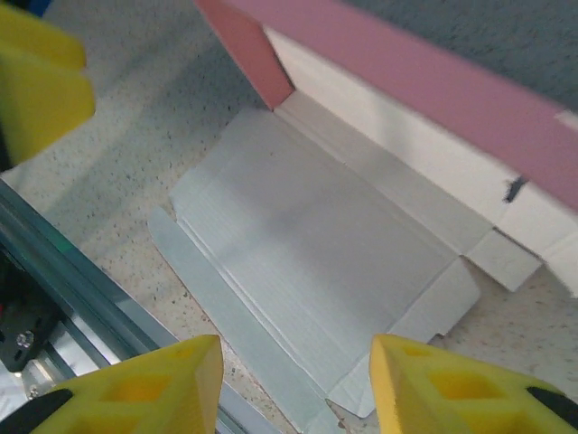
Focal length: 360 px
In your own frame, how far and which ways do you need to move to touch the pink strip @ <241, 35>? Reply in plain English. 1.4 inches to the left, 3.1 inches up and 7.8 inches forward.
